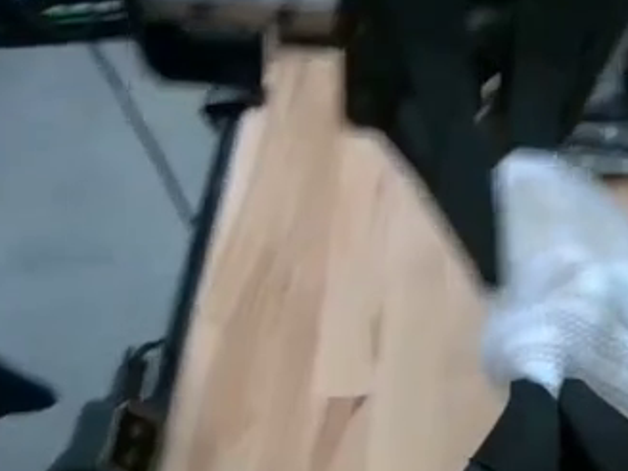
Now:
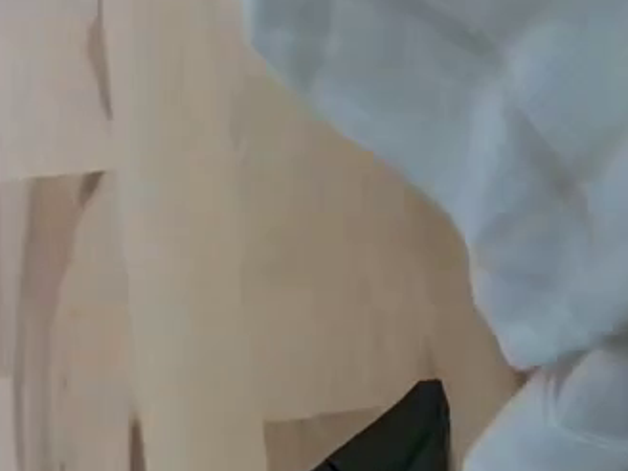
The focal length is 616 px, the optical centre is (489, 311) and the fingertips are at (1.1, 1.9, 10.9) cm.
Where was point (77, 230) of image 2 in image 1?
[346, 428]
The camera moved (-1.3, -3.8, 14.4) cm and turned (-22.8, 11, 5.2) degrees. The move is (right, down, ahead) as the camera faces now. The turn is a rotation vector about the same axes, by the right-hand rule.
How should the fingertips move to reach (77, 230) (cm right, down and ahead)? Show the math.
Same point in image 1: (346, 428)
Lens distortion: small
Without the rotation = (346, 428) rotated by (22.8, -11, -5.2) degrees = (213, 198)
Parallax in x = 213 - 77 = 136 px
Pixels from centre = 213 - 489 = -276 px
Depth = (focal length * move right - pixels from centre * move ahead) / parallax = (616 * (-1.3) - (-276) * 14.4) / 136 = (-800.8 - (-3974.4)) / 136 = 3173.6 / 136 = 23.3 cm
Right of the camera: about -15.8 cm
Down from the camera: about -3.1 cm
From the fingertips = (right, down, depth) - fingertips = (-15.8, -3.1, 23.3) - (1.1, 1.9, 10.9) = (-16.9, -5.0, 12.4) cm
Would the fingertips close on that exact spot? no
